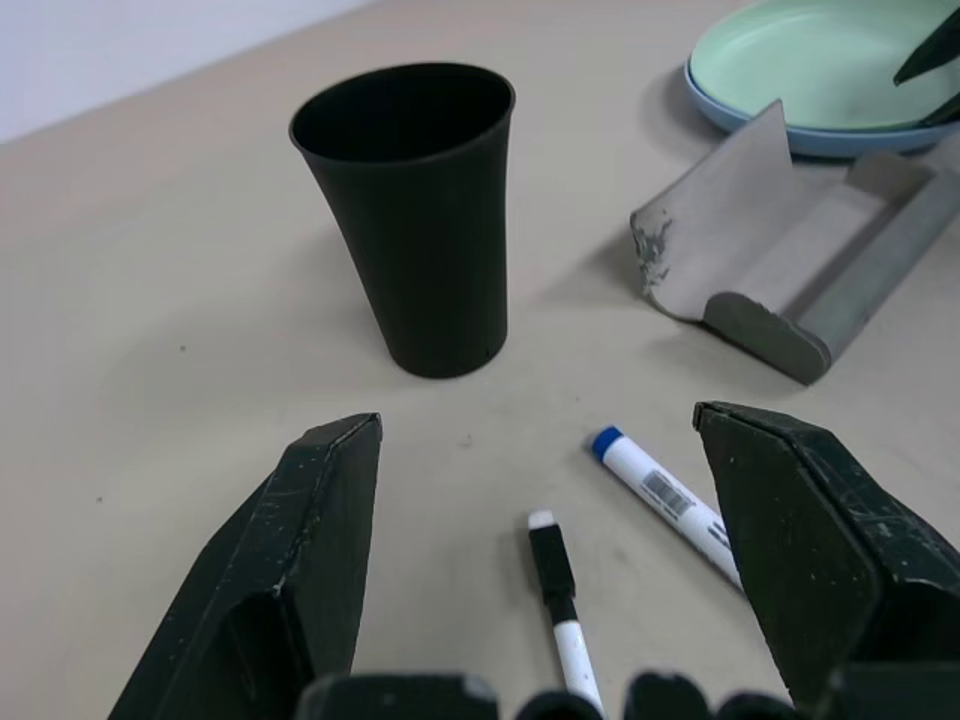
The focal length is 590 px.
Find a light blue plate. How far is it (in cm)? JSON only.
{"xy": [815, 143], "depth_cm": 32.8}
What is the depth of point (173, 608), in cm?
6.0
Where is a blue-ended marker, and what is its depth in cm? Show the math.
Position in the image: (645, 476)
Edges: (664, 518), (689, 492)
Size in pixels = sqrt((689 - 664)^2 + (518 - 492)^2) = 36 px
Actual size: about 1.2 cm
Depth = focal length * actual size / size in pixels = 590 * 1.2 / 36 = 19.7 cm
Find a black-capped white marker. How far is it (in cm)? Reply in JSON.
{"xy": [551, 561], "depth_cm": 18.6}
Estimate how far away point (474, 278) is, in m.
0.224
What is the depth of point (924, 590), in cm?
5.9
